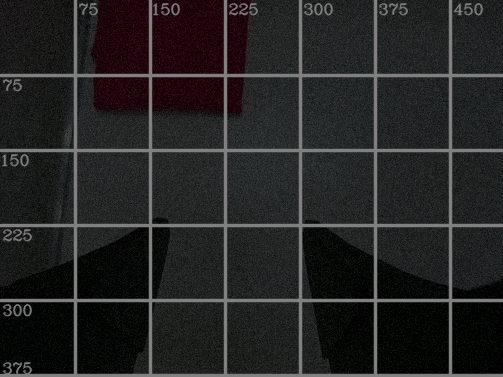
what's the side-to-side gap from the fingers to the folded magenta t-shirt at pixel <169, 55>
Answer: 108 millimetres to the left.
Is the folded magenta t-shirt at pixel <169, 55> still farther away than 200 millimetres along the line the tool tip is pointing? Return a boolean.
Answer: True
